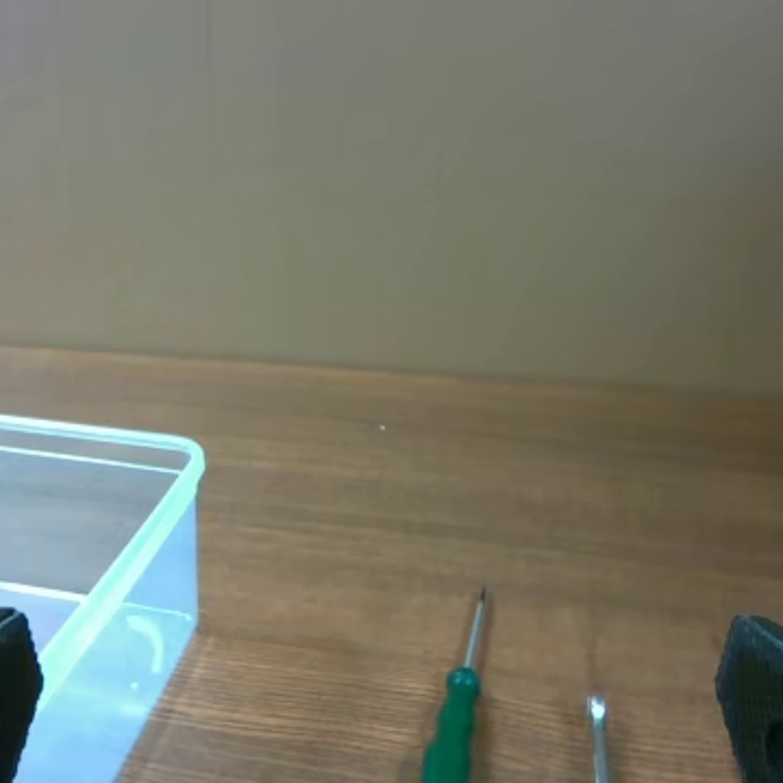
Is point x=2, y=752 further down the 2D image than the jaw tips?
yes
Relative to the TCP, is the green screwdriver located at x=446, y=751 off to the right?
yes
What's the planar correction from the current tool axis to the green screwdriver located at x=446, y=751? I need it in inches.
right 1.0 inches, down 7.0 inches
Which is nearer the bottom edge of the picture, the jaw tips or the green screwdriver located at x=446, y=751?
the green screwdriver located at x=446, y=751
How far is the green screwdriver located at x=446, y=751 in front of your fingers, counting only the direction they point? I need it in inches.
4.9 inches
